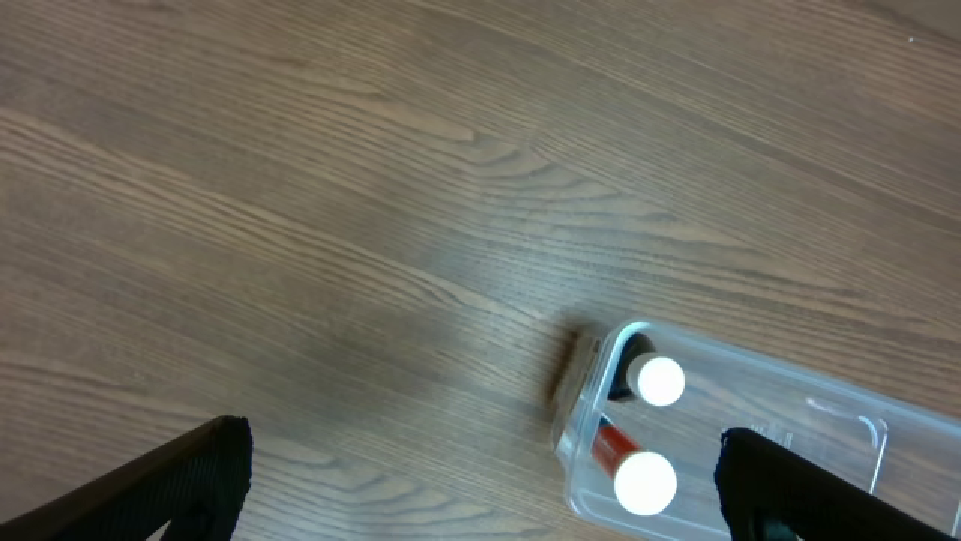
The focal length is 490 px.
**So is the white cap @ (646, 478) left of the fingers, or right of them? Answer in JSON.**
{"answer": "right"}

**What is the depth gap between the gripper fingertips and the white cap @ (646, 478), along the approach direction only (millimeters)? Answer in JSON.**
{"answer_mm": 117}

